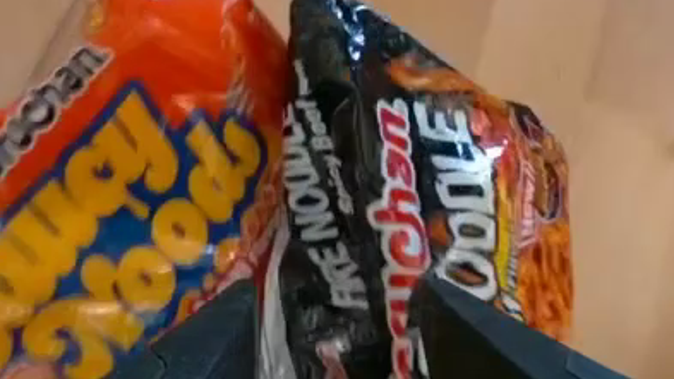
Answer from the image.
the point at (x=151, y=108) range from camera:
12 cm
the point at (x=513, y=196) z distance from camera:
15 cm
depth reading for the point at (x=642, y=19):
24 cm
direct distance the point at (x=151, y=108)–the point at (x=172, y=69):
1 cm
the point at (x=544, y=240) z-depth:
17 cm
lens-to-point at (x=172, y=69) distance:
12 cm
depth reading for the point at (x=218, y=134):
12 cm
the point at (x=60, y=204) observed depth:
11 cm
